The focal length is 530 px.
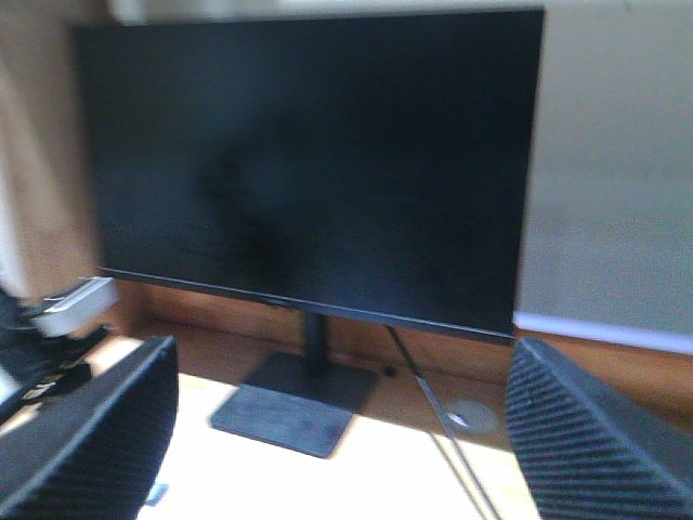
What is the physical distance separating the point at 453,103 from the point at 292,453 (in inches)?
16.46

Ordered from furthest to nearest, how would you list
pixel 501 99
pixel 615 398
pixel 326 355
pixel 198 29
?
pixel 326 355 → pixel 198 29 → pixel 501 99 → pixel 615 398

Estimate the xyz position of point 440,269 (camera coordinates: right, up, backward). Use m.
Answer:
(0.099, -0.028, -0.550)

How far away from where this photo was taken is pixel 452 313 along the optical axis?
0.558m

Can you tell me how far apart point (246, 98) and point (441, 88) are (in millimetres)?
212

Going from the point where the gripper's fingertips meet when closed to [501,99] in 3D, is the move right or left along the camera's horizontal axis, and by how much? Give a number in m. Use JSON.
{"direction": "right", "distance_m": 0.143}

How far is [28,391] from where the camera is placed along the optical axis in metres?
0.475

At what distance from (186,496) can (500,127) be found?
48.1 cm

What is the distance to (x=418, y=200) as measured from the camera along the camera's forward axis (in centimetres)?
54.2

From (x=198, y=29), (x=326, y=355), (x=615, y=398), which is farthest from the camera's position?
(x=326, y=355)

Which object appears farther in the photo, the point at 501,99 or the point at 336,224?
the point at 336,224

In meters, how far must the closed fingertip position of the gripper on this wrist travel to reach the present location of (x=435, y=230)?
0.434

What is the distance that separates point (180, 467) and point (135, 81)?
44.0 centimetres

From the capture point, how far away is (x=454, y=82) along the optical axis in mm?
500

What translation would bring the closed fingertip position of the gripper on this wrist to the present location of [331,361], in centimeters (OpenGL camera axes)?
(-1.8, -14.8, -68.3)

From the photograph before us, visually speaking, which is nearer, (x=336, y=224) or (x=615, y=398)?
(x=615, y=398)

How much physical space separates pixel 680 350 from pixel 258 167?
54.9 cm

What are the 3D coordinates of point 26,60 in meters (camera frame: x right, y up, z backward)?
(-0.392, 0.226, -0.673)

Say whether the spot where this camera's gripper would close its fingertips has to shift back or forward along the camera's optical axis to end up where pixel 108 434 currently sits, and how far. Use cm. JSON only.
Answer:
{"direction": "back", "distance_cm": 3.4}

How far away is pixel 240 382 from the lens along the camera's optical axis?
0.743m

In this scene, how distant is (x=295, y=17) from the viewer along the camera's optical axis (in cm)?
54.5

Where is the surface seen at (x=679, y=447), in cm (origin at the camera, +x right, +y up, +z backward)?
(4.8, -2.9, -7.7)

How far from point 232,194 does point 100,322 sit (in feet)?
1.197

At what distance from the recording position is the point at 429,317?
569 millimetres

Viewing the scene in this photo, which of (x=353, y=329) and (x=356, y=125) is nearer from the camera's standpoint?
(x=356, y=125)

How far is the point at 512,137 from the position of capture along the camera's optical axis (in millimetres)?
493

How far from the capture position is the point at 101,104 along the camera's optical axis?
26.02 inches
